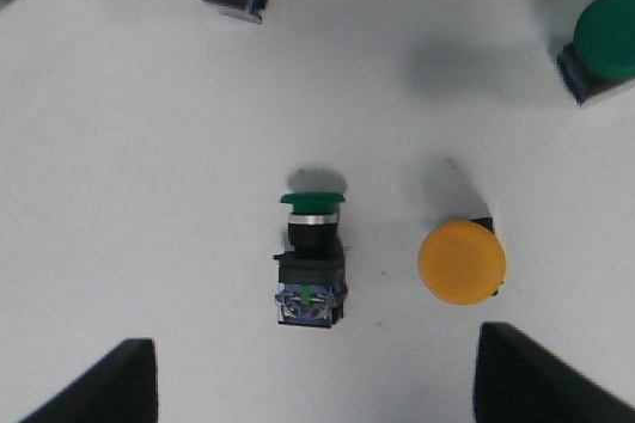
Given that the green button seen at (624, 31) won't move, must the yellow button seen at (462, 259) go left or right to reach it? Right
Looking from the yellow button seen at (462, 259) in the image, is the green button seen at (624, 31) up or down? Up
Would a 66 millimetres gap between the fingers be too small for the yellow button seen at (462, 259)? Nope
